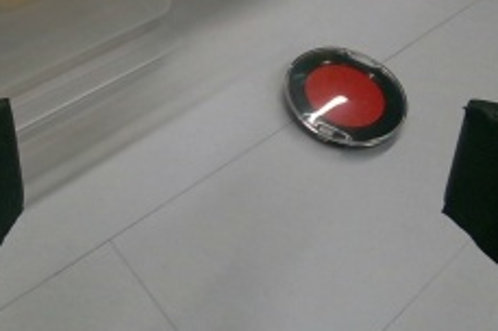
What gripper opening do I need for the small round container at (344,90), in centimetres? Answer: 6.1 centimetres.
